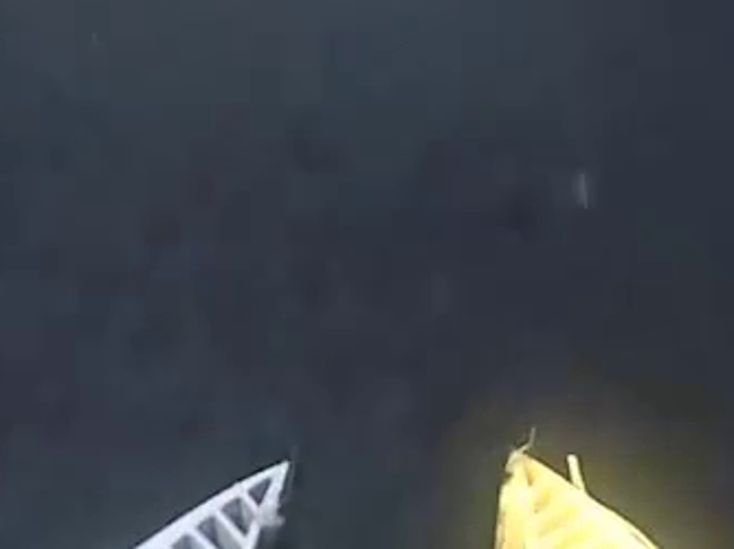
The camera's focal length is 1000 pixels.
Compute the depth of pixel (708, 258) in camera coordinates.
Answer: 28.5 centimetres from the camera.
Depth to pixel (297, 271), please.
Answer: I'd estimate 27.4 centimetres.
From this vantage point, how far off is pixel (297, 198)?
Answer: Looks like 28.8 centimetres.
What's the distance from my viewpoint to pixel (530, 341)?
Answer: Around 26.6 centimetres.
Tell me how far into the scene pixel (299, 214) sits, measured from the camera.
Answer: Roughly 28.5 centimetres.
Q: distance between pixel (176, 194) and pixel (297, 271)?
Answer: Roughly 4.4 centimetres.
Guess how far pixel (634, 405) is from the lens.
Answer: Around 25.7 centimetres.
